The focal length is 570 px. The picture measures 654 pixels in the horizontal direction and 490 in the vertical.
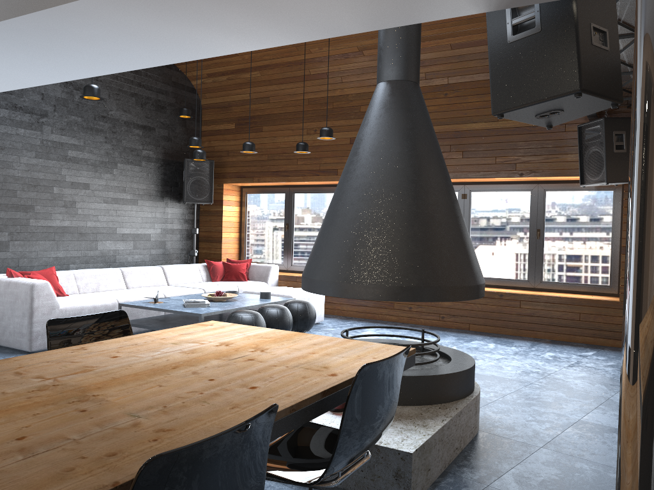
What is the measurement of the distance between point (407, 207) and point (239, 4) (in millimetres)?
1450

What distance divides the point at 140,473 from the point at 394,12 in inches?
88.7

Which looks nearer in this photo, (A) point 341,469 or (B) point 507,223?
(A) point 341,469

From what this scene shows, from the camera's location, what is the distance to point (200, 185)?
8846mm

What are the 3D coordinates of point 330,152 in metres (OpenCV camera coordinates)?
(0.05, -1.33, 8.29)

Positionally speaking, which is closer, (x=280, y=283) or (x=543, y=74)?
(x=543, y=74)

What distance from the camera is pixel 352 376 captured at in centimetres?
200

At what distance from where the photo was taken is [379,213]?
3.33 meters

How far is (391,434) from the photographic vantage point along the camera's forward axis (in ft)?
9.09

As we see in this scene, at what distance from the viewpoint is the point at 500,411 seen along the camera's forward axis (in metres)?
3.97

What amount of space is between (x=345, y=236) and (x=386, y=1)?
1371 millimetres

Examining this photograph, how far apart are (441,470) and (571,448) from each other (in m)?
0.94

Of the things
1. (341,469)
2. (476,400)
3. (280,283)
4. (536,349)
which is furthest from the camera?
(280,283)

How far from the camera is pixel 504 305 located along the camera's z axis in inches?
278

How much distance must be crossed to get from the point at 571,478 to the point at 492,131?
5.04m

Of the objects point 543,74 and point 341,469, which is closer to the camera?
point 341,469

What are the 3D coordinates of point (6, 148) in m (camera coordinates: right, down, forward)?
(-3.77, -1.13, 6.67)

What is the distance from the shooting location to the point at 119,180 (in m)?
8.10

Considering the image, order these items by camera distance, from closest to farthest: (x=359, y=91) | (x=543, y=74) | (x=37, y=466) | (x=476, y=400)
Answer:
(x=37, y=466) → (x=543, y=74) → (x=476, y=400) → (x=359, y=91)

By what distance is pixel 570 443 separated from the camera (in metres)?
3.40

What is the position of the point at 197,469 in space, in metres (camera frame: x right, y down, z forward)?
(-0.26, 0.45, 1.13)

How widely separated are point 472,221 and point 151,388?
21.4ft

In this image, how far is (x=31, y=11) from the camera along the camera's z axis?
2730mm
